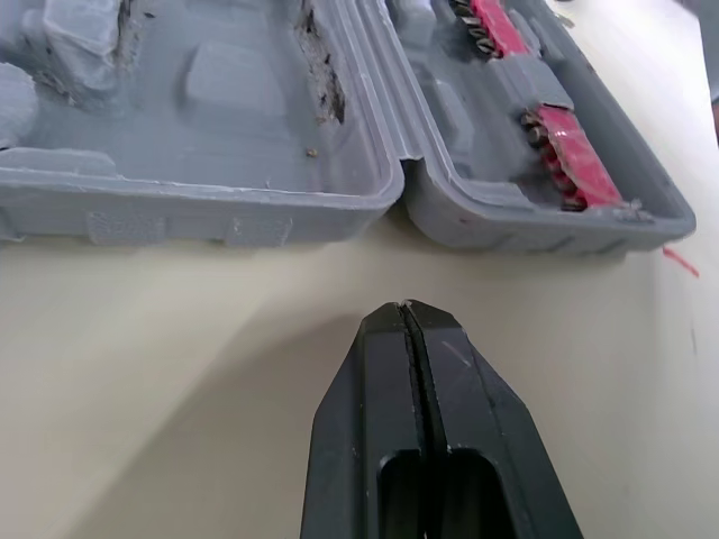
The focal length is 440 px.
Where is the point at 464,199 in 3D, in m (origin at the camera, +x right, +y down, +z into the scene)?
(0.026, -0.018, 0.113)

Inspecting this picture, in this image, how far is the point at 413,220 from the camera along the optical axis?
124mm

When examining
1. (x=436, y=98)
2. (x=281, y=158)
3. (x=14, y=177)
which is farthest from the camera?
(x=436, y=98)

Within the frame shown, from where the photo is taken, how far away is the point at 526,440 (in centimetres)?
6.0

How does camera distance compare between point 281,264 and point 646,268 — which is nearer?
point 281,264

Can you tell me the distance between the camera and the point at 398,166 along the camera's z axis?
10.9cm

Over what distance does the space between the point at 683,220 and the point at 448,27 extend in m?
0.118

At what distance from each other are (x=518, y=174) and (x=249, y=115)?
9.1 centimetres

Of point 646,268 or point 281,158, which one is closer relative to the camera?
point 281,158

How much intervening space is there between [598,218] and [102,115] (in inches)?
5.42

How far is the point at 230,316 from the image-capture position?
0.095 m

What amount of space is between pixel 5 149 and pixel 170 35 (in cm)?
6.5

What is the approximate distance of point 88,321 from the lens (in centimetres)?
8.4

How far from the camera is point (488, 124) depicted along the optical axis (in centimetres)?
16.2

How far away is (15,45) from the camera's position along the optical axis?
98 millimetres

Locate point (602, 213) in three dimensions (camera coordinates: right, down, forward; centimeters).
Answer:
(7.4, -1.7, 13.6)

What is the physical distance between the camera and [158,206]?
80 mm

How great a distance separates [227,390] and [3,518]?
0.037 meters

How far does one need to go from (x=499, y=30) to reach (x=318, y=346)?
157 millimetres

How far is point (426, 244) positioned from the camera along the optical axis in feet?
0.421

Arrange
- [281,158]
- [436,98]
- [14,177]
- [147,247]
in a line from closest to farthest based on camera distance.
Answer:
[14,177]
[147,247]
[281,158]
[436,98]

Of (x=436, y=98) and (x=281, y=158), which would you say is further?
(x=436, y=98)

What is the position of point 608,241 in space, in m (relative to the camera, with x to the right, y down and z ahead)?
(0.080, -0.009, 0.143)
